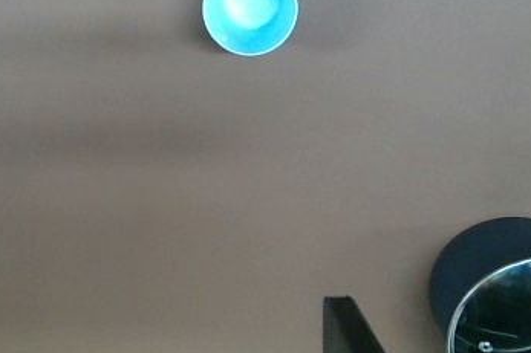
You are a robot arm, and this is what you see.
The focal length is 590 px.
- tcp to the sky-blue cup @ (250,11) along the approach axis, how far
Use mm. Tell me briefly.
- It's 389 millimeters.
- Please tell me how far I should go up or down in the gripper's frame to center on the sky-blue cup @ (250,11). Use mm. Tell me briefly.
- 88 millimeters up relative to the gripper axis.
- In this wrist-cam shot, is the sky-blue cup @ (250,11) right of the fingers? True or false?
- True.
